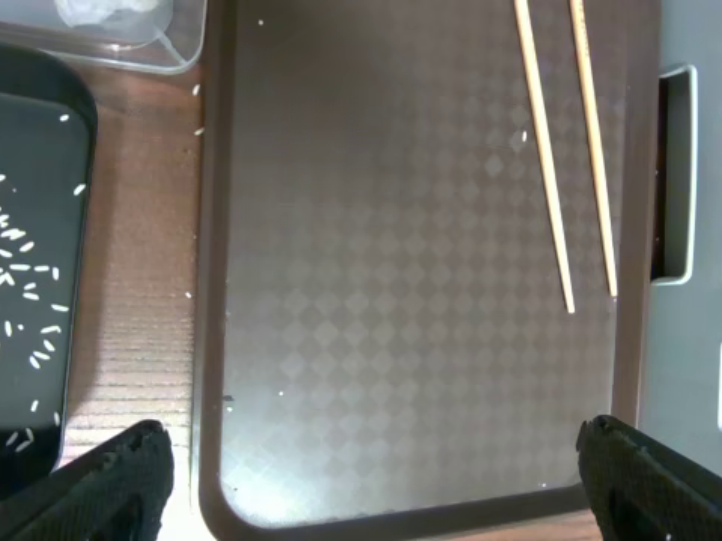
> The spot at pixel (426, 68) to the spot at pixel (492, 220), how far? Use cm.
10.2 cm
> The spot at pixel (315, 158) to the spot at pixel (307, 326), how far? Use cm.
9.4 cm
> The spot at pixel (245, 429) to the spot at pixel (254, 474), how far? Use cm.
2.6 cm
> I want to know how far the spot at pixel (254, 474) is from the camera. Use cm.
26.8 cm
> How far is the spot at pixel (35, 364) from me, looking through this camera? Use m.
0.233 m
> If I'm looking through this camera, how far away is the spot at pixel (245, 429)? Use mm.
266 mm
